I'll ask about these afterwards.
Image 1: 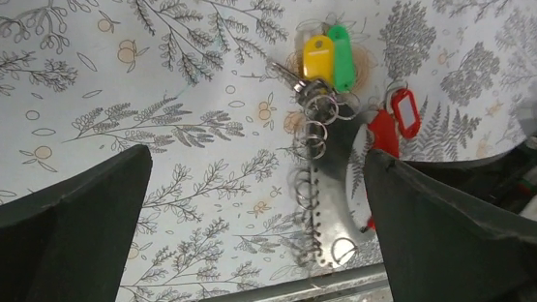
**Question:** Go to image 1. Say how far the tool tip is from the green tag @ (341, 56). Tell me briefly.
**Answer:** 0.142 m away.

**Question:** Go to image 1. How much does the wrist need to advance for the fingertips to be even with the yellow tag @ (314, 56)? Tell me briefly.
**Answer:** Approx. 0.114 m.

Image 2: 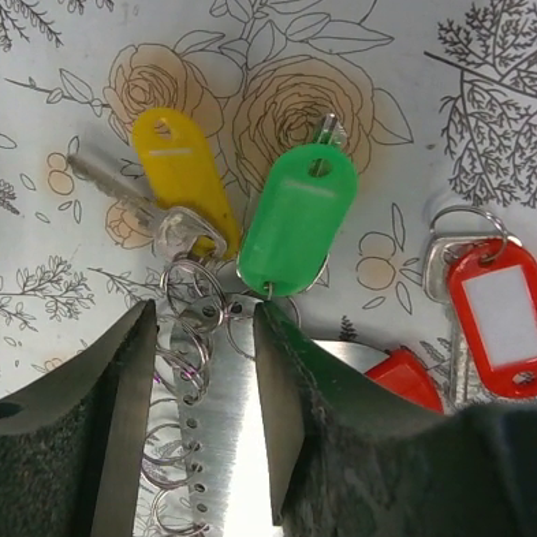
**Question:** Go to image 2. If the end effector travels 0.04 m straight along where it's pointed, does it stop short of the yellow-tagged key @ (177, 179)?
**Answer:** no

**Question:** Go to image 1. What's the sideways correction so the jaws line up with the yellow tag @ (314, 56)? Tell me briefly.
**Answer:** Something like 0.041 m right.

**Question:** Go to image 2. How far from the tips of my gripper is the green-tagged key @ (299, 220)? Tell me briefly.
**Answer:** I estimate 0.038 m.

